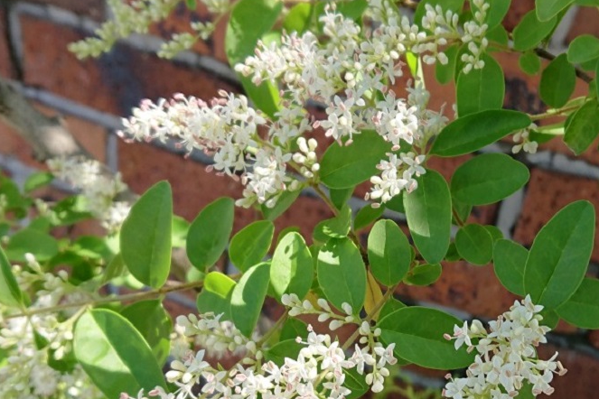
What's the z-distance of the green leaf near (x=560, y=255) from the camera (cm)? 38.8
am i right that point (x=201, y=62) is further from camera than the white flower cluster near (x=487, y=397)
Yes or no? yes
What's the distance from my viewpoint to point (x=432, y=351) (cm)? 38.0
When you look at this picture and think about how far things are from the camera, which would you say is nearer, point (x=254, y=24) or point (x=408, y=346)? point (x=408, y=346)
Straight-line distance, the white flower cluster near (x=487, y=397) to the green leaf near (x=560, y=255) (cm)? 7.0
